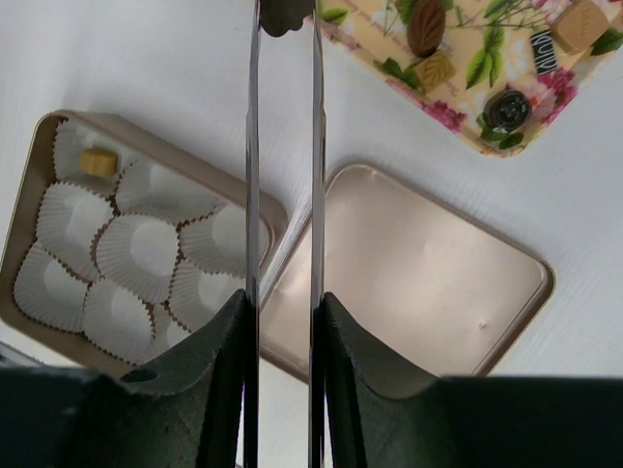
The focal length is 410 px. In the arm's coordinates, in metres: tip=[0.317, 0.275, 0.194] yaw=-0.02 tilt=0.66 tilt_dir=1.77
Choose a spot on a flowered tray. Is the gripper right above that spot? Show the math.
Flowered tray: at (485, 44)
Where the gripper would land: (326, 221)
Error right in the picture ≈ 0.103 m
Error up in the picture ≈ 0.122 m
Picture right, in the arm's axes = (cos(yaw), sin(yaw)) = (cos(-0.02), sin(-0.02)) = (1.000, -0.020)
Picture up, in the arm's axes = (-sin(yaw), cos(yaw)) = (0.020, 1.000)
Move = error right * picture right + error up * picture up = 0.103 * (1.000, -0.020) + 0.122 * (0.020, 1.000) = (0.105, 0.120) m
Goal = tip + move = (0.317, 0.275) + (0.105, 0.120) = (0.422, 0.395) m
Length of the move = sqrt(0.105^2 + 0.120^2) = 0.159 m
Lined up (within 0.02 m)? 0.159 >= 0.02, so no
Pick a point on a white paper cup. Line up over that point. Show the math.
White paper cup: at (48, 295)
Where the gripper would land: (326, 221)
Error right in the picture ≈ -0.248 m
Error up in the picture ≈ -0.075 m
Picture right, in the arm's axes = (cos(yaw), sin(yaw)) = (cos(-0.02), sin(-0.02)) = (1.000, -0.020)
Picture up, in the arm's axes = (-sin(yaw), cos(yaw)) = (0.020, 1.000)
Move = error right * picture right + error up * picture up = -0.248 * (1.000, -0.020) + (-0.075) * (0.020, 1.000) = (-0.249, -0.070) m
Goal = tip + move = (0.317, 0.275) + (-0.249, -0.070) = (0.068, 0.205) m
Length of the move = sqrt((-0.249)^2 + (-0.070)^2) = 0.259 m
Already lined up (within 0.02 m)? 0.259 >= 0.02, so no
